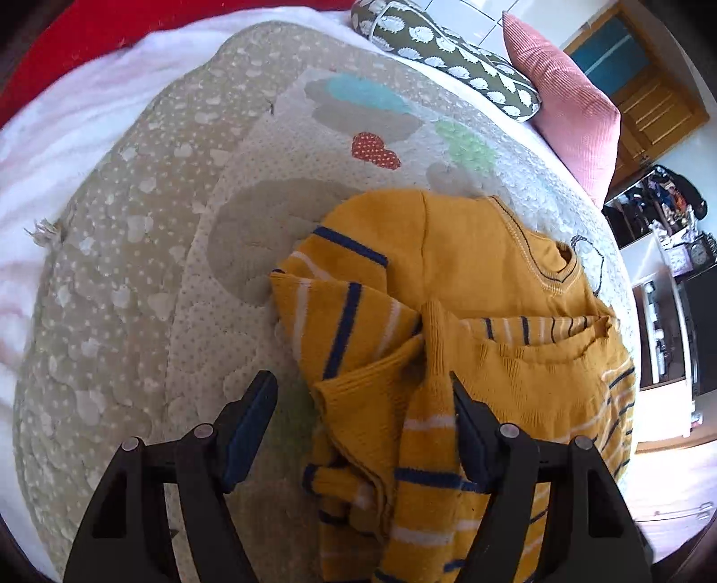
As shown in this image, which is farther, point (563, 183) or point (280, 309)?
point (563, 183)

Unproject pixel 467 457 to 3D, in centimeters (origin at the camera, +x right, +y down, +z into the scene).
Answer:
(3.6, 5.0, 7.4)

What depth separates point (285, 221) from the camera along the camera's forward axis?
147 mm

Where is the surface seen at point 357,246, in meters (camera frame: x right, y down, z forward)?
(0.001, -0.028, 0.136)

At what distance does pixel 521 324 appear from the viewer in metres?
0.168

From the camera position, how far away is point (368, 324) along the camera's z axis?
0.114 meters

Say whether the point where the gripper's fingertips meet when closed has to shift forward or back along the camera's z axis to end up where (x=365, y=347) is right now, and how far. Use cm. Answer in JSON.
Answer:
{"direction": "back", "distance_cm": 1.9}

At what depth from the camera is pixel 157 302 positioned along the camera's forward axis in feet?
0.357

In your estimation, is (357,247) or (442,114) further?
(442,114)

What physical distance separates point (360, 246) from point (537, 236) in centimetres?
19.4

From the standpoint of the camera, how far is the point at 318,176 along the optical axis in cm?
16.6

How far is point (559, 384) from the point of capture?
6.27 inches

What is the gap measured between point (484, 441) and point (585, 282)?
291mm

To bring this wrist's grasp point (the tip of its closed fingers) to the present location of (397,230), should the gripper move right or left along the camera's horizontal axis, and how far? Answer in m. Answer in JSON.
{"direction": "right", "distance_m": 0.023}

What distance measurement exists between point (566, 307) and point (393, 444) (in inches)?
9.13

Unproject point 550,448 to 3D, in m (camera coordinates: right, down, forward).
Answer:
(0.061, 0.046, 0.062)

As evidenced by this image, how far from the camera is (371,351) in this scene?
0.112m

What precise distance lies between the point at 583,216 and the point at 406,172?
43.0 cm

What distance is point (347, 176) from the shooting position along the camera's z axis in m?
0.175

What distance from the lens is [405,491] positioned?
0.079 meters

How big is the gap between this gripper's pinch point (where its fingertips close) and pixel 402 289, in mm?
49

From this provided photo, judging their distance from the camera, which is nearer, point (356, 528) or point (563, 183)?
point (356, 528)

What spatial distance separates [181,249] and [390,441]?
13.3cm

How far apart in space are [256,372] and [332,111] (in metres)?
0.211

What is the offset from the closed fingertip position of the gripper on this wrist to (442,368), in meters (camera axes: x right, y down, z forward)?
(0.034, -0.009, -0.029)

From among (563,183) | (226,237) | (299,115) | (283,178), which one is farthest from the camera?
(563,183)

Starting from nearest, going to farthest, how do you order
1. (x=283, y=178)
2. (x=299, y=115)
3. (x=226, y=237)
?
(x=226, y=237) < (x=283, y=178) < (x=299, y=115)
